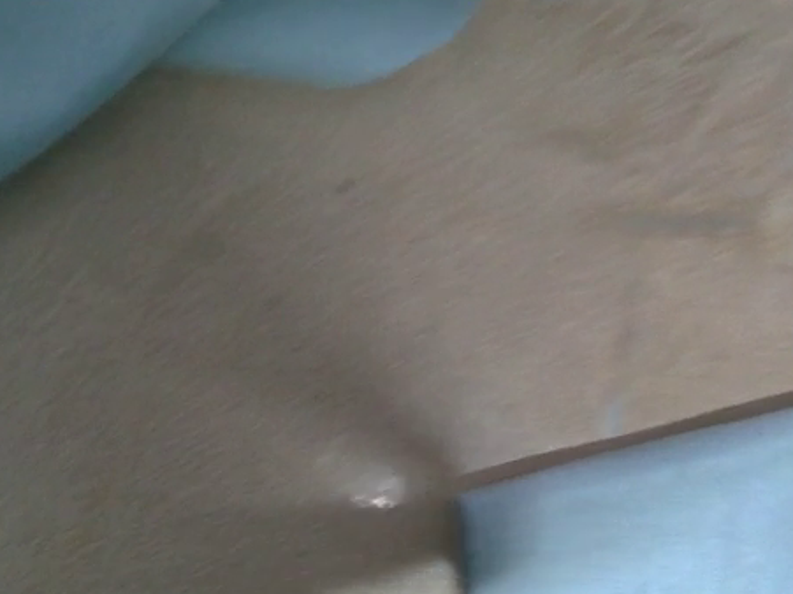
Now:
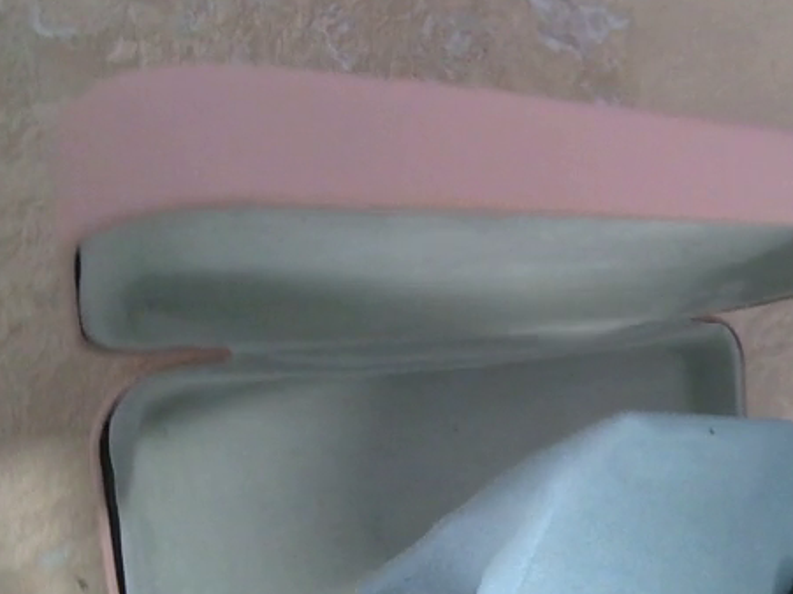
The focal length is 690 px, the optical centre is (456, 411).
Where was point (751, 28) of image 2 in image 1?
out of view
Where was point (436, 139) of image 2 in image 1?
out of view
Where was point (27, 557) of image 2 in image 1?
out of view
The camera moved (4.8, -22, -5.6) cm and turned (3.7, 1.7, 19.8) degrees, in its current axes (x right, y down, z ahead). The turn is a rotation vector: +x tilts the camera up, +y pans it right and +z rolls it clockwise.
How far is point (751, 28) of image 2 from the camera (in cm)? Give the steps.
In image 1: out of view, so can't triangulate
Depth by eye ≈ 20.7 cm
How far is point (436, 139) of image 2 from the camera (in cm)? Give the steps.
In image 1: out of view, so can't triangulate
Depth by eye ≈ 7.0 cm
